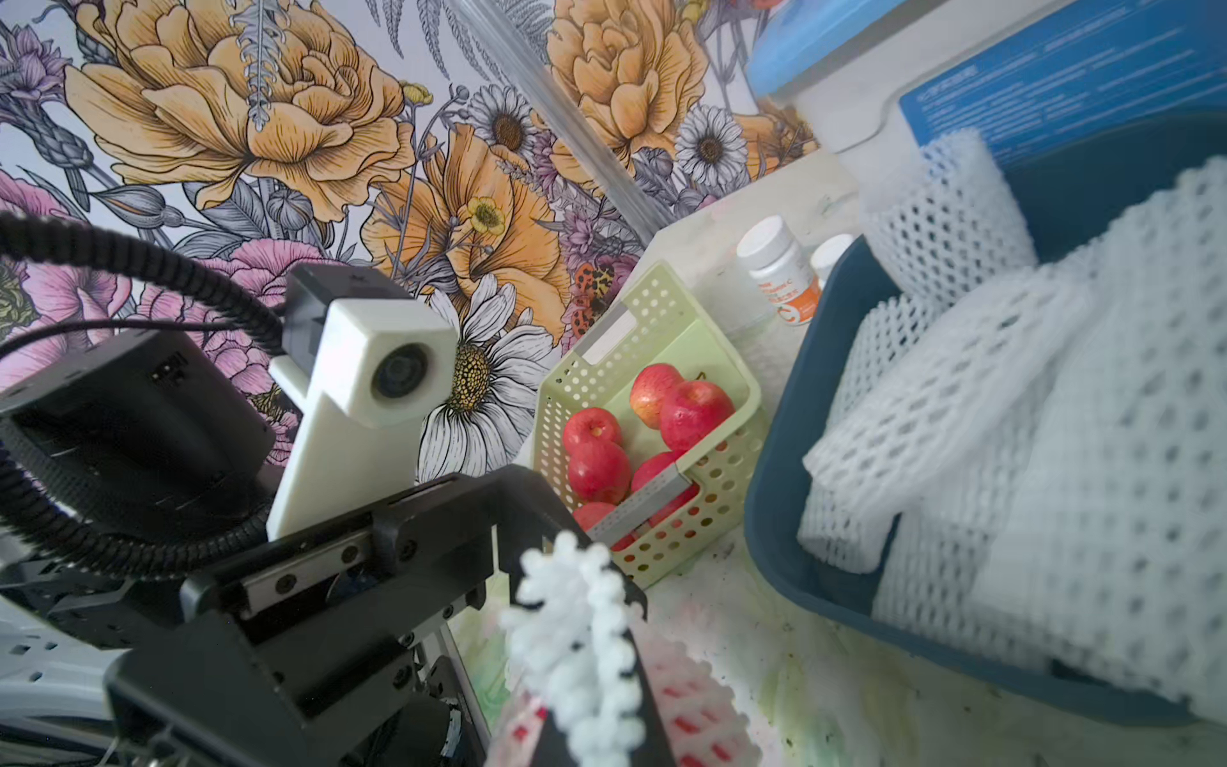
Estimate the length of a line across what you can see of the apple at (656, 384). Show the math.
Real size ~ 5.2 cm
Opposite edges: (639, 418), (667, 364)
Size in pixels = sqrt((667 - 639)**2 + (418 - 364)**2) = 61 px
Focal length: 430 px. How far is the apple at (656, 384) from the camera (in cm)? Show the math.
Depth = focal length * real size / size in pixels = 430 * 5.2 / 61 = 36.7 cm
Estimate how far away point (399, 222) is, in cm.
64.4
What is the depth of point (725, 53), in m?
0.56
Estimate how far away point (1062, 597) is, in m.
0.11
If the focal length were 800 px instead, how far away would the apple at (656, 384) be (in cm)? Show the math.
Depth = focal length * real size / size in pixels = 800 * 5.2 / 61 = 68.2 cm
